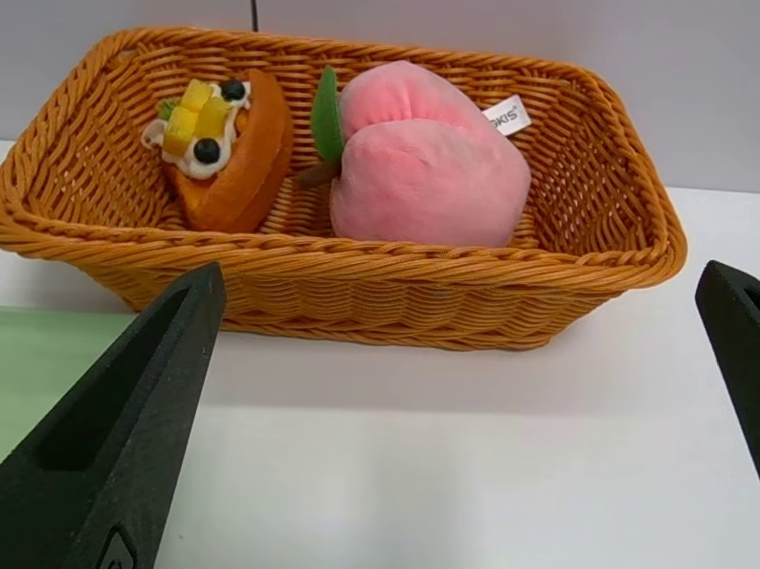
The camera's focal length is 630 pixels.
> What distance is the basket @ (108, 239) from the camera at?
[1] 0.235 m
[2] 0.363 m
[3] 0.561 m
1
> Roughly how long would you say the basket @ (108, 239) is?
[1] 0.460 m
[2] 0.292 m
2
